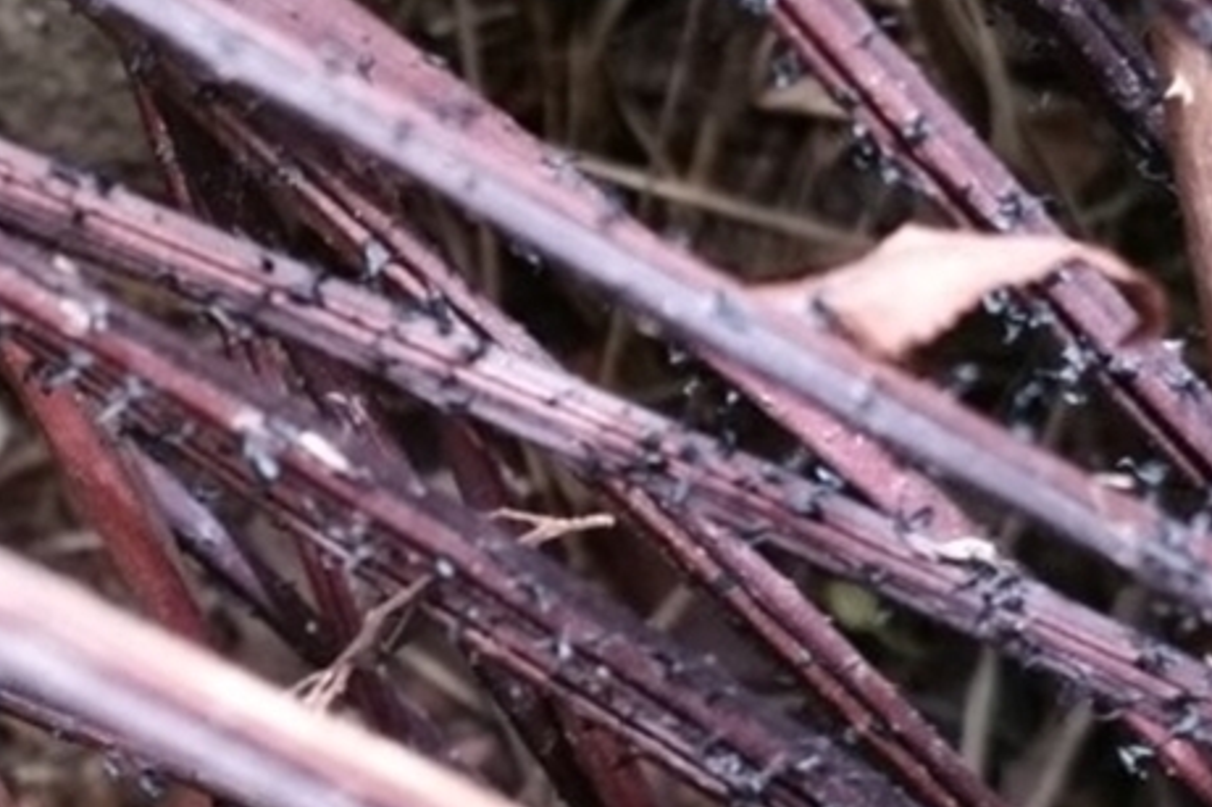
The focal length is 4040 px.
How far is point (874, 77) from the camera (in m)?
0.353
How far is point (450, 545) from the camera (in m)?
0.340
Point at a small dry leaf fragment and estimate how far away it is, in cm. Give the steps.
Location: (945, 285)
Opposite edges: (761, 295), (1150, 279)
Apparent size = √((1150 − 761)² + (295 − 279)²) = 389 px
Actual size ≈ 2.9 cm
Depth = focal length × actual size / apparent size = 4040 × 2.9 / 389 = 30.1 cm
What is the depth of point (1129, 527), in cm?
31.3
